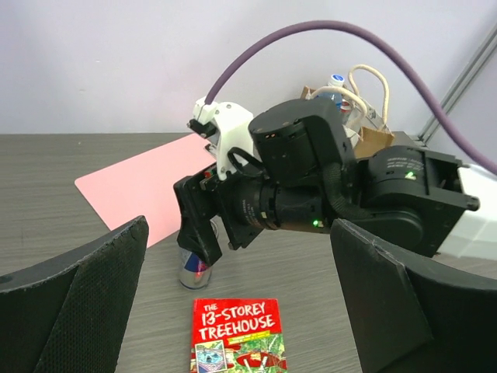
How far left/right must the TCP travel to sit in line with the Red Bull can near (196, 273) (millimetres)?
72mm left
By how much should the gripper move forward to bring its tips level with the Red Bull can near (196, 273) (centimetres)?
10.5cm
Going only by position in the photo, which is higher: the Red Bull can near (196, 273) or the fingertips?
the fingertips
